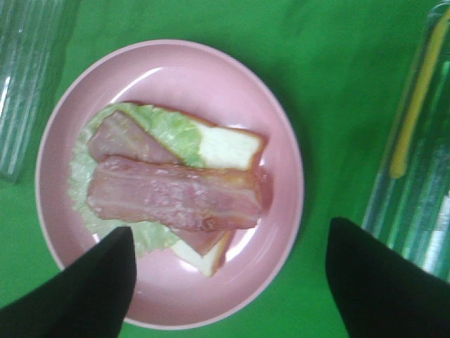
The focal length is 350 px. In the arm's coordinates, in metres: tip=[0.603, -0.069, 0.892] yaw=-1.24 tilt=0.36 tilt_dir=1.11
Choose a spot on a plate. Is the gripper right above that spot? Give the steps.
Plate: at (190, 77)
Where the gripper would land: (271, 176)
Offset right in the picture ≈ -0.067 m
Offset up in the picture ≈ 0.076 m
Picture right, in the arm's axes = (cos(yaw), sin(yaw)) = (cos(-1.24), sin(-1.24)) = (0.325, -0.946)
Picture up, in the arm's axes = (-sin(yaw), cos(yaw)) = (0.946, 0.325)
Move = offset right × picture right + offset up × picture up = -0.067 × (0.325, -0.946) + 0.076 × (0.946, 0.325) = (0.050, 0.088) m
Target = tip + move = (0.603, -0.069) + (0.050, 0.088) = (0.653, 0.019) m
Distance to move = √(0.050² + 0.088²) = 0.101 m
Lined up (within 0.02 m)? 0.101 ≥ 0.02, so no
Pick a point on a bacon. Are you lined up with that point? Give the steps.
Bacon: at (181, 197)
Where the gripper would land: (271, 176)
Offset right in the picture ≈ -0.063 m
Offset up in the picture ≈ -0.014 m
Picture right, in the arm's axes = (cos(yaw), sin(yaw)) = (cos(-1.24), sin(-1.24)) = (0.325, -0.946)
Picture up, in the arm's axes = (-sin(yaw), cos(yaw)) = (0.946, 0.325)
Move = offset right × picture right + offset up × picture up = -0.063 × (0.325, -0.946) + (-0.014) × (0.946, 0.325) = (-0.034, 0.055) m
Target = tip + move = (0.603, -0.069) + (-0.034, 0.055) = (0.569, -0.014) m
Distance to move = √((-0.034)² + 0.055²) = 0.065 m
Lined up (within 0.02 m)? 0.065 ≥ 0.02, so no
